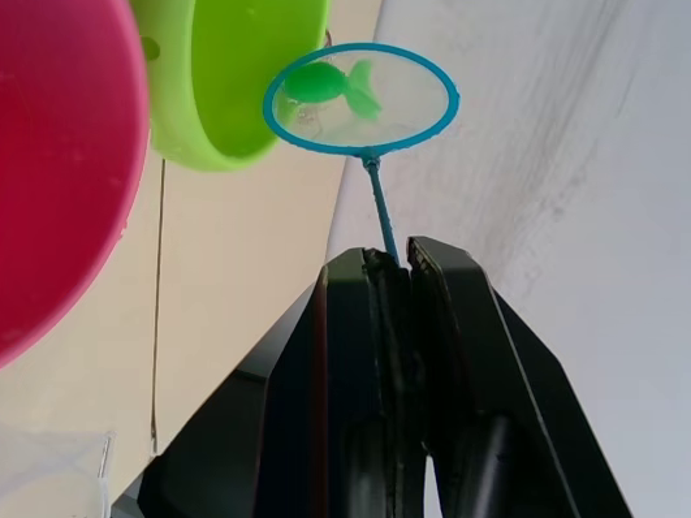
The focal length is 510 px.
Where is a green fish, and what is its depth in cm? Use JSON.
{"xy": [316, 82], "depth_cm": 20.9}
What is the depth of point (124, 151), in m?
0.139
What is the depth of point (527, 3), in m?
0.540
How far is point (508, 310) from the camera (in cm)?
6.9
